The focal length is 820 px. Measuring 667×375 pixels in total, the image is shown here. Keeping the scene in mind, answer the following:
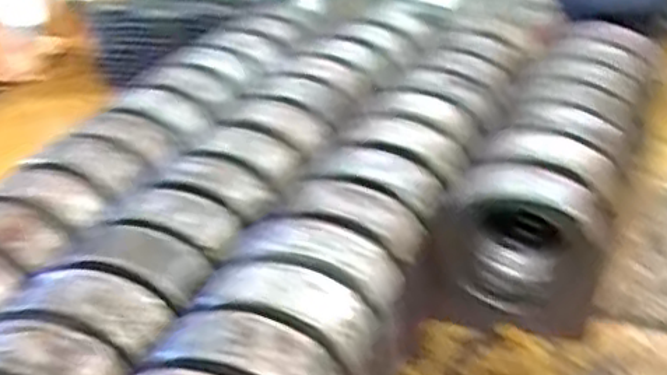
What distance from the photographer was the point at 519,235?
50.01 inches

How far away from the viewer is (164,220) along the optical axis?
109.3 cm

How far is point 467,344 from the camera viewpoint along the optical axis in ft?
3.86

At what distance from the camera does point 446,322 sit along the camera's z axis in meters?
1.19

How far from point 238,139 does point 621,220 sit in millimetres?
642

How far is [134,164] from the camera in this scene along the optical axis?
1303mm

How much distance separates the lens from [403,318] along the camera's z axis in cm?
118.6

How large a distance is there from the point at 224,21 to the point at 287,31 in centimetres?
14.5

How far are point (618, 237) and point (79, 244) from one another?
2.709ft

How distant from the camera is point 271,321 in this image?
3.059ft

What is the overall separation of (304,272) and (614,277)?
0.51 m

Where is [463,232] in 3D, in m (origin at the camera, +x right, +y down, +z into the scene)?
(0.183, 0.064, 1.155)

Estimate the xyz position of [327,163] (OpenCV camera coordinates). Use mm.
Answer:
(-8, -36, 1220)

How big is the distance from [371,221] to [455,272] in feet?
0.56

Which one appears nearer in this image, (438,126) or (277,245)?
(277,245)

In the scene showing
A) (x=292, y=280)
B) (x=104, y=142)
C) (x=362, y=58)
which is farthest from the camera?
(x=362, y=58)

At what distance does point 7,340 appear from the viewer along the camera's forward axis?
929mm

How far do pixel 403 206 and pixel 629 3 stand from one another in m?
0.96

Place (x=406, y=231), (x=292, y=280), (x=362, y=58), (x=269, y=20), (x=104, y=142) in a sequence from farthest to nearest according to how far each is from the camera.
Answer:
1. (x=269, y=20)
2. (x=362, y=58)
3. (x=104, y=142)
4. (x=406, y=231)
5. (x=292, y=280)

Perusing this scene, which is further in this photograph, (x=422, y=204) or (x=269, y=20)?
(x=269, y=20)

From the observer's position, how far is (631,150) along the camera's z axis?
4.878ft

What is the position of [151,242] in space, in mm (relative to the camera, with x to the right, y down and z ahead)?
(-237, 72, 1078)

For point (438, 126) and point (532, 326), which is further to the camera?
point (438, 126)
